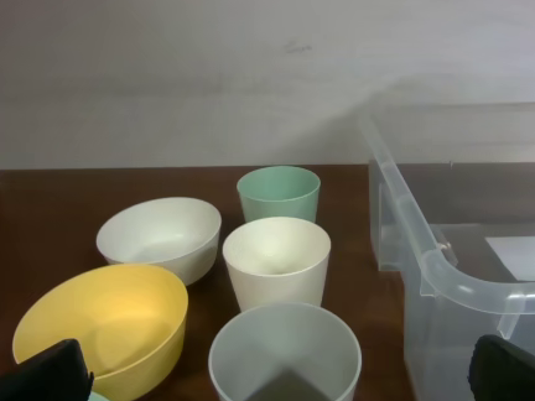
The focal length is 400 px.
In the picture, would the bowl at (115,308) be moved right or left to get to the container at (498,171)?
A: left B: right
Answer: B
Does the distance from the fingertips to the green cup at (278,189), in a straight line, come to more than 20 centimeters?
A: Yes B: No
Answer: A
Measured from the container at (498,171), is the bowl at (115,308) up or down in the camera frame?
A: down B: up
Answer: A
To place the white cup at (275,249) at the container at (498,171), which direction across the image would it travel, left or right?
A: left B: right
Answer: B
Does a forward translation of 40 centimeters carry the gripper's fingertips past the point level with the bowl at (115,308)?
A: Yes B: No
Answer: A
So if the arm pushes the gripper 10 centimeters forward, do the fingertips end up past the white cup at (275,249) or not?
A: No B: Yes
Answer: A
